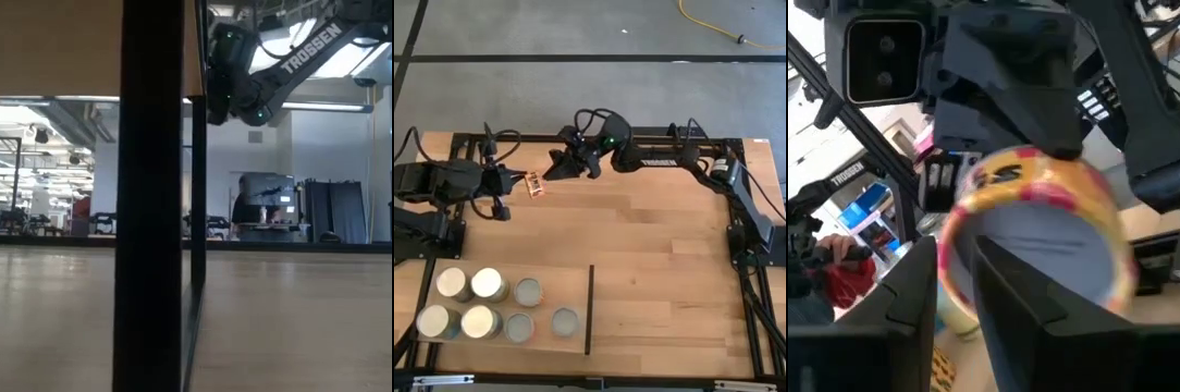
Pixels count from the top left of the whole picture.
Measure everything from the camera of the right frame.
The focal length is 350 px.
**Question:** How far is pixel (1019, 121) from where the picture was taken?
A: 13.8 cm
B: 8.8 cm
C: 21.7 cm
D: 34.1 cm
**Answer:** A

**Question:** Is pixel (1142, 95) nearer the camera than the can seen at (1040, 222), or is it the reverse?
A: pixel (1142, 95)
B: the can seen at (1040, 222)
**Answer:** B

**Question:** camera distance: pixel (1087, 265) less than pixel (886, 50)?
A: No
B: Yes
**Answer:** B

